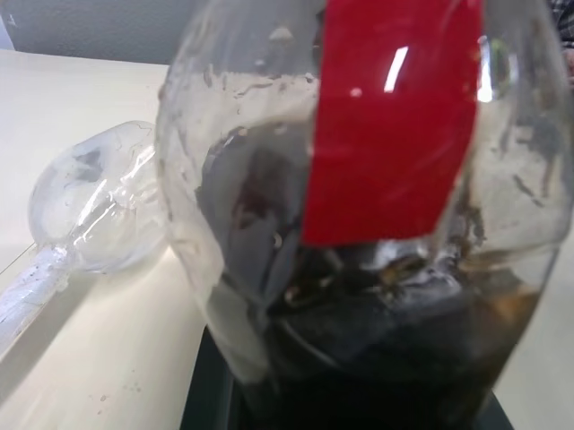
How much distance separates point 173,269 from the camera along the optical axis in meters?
0.206

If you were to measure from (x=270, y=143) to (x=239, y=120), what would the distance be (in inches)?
1.16

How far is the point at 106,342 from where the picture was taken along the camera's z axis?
0.552 feet

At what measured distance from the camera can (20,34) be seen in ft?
1.715

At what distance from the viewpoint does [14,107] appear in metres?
0.377

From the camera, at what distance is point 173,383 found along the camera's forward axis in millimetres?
154

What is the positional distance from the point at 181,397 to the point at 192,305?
0.159 ft

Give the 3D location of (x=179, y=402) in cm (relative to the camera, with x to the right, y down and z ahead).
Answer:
(-4.5, 7.9, 14.8)

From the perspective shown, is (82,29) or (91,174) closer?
(91,174)

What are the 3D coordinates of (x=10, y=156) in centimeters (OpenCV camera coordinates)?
(-23.9, -5.3, 30.1)

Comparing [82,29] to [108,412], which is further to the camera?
[82,29]

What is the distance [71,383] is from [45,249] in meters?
0.061

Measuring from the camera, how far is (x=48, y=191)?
6.79 inches

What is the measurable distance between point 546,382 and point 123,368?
7.78 inches

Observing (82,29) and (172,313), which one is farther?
(82,29)

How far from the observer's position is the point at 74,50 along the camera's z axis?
1.730 feet

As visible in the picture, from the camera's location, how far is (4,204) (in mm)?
249
